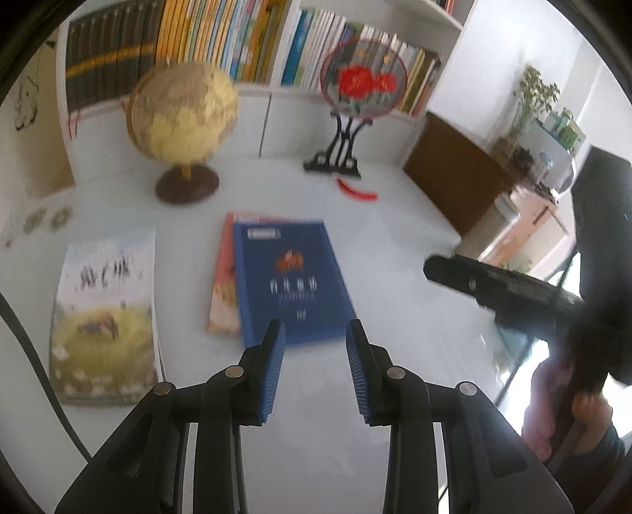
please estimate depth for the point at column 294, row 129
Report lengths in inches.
21.3 in
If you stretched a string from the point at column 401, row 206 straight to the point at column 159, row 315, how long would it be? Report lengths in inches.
23.0 in
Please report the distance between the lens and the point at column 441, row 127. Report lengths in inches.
23.4 in
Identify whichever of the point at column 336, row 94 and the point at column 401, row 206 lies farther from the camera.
The point at column 401, row 206
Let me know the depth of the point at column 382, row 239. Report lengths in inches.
19.3 in
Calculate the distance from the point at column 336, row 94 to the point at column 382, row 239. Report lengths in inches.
13.2 in
